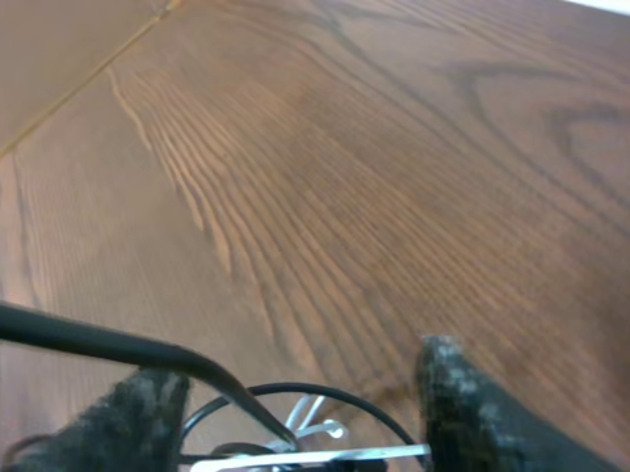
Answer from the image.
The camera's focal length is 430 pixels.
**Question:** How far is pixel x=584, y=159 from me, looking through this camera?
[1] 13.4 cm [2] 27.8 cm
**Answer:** 2

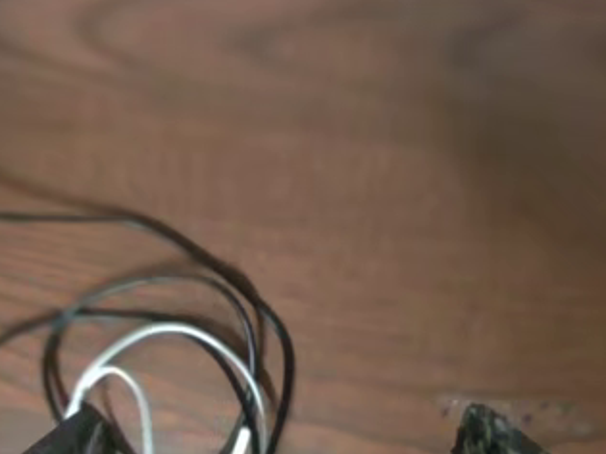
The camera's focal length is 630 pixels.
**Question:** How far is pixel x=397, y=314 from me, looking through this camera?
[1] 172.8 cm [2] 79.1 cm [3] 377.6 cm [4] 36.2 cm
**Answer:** 4

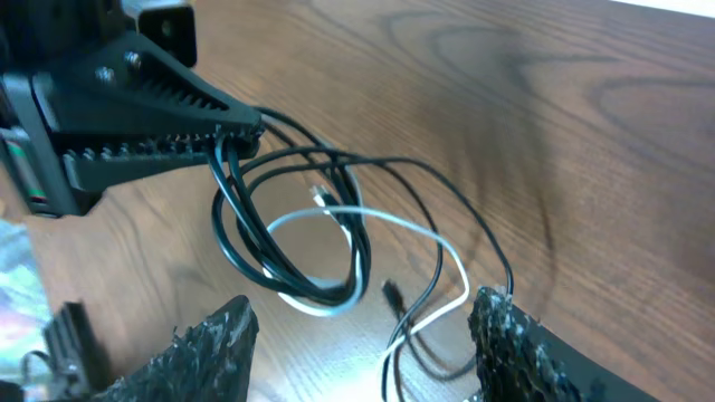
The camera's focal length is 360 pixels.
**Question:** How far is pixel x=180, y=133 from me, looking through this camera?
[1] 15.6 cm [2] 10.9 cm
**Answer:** 1

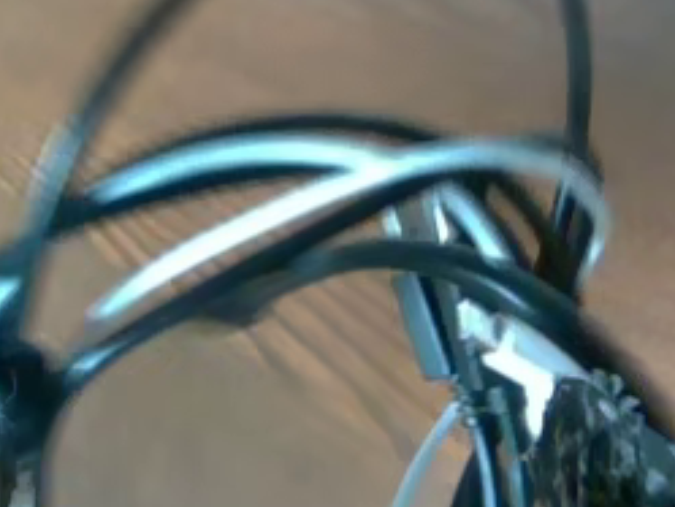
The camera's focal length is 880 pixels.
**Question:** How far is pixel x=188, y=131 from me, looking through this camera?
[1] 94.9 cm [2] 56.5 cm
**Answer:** 2

